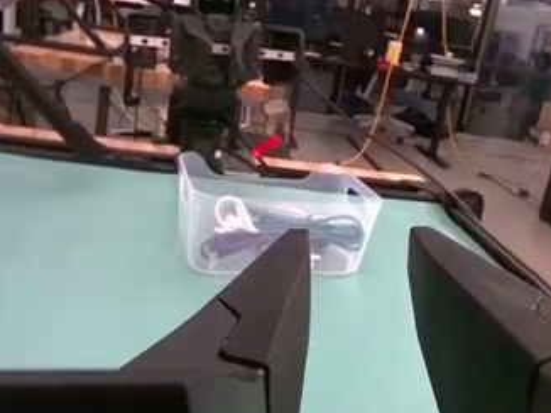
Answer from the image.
what sideways move puts the gripper in line with the container at (239, 209)? Give it in mm.
Estimate: 82 mm to the left.
What distance is the container at (239, 209) from the camera at? Give it in mm.
The depth is 496 mm.
